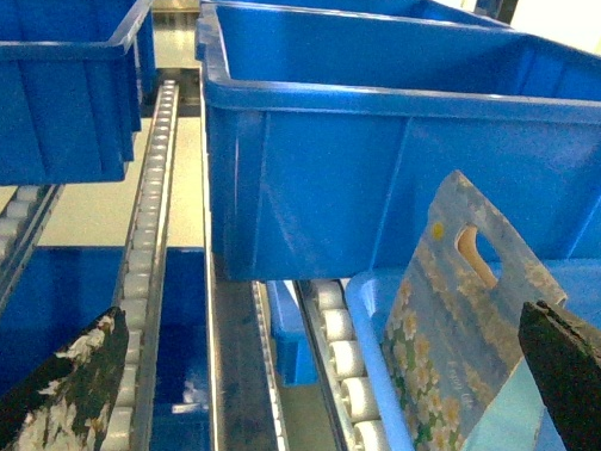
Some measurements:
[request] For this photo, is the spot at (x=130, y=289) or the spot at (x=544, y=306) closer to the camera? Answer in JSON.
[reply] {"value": "spot at (x=544, y=306)"}
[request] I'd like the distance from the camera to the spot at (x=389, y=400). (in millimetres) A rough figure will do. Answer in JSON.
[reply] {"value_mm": 298}
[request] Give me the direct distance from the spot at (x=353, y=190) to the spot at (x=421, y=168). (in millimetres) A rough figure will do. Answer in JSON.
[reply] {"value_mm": 53}
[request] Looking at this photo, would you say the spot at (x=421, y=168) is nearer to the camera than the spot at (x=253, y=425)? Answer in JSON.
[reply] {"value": false}
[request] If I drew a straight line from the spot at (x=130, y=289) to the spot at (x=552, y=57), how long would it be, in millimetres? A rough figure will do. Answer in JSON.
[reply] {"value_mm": 592}
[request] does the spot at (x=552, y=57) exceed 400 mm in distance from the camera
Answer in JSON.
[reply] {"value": true}
